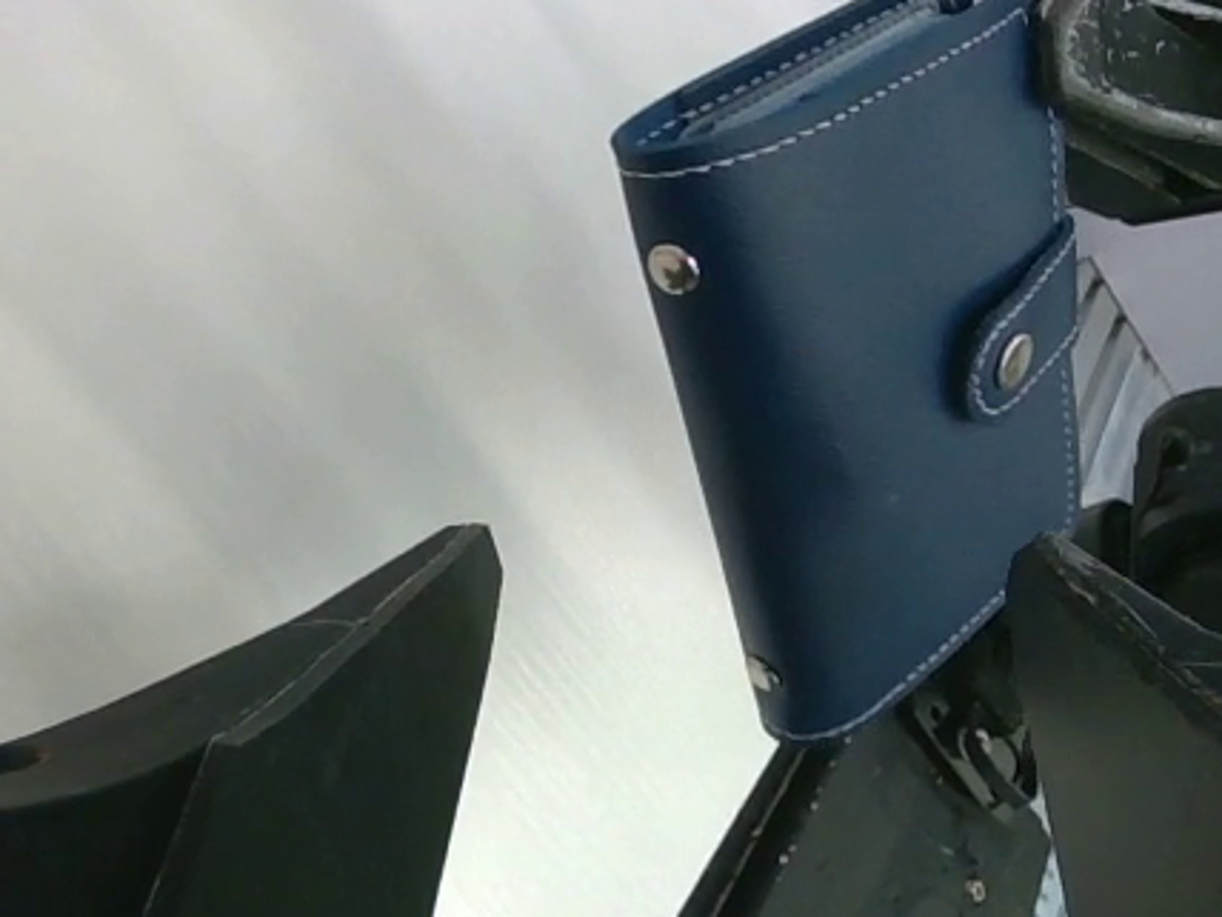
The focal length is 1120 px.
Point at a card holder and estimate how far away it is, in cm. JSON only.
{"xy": [846, 201], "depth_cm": 14.6}
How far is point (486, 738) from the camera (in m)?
0.295
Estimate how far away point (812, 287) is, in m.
0.144
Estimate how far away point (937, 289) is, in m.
0.160
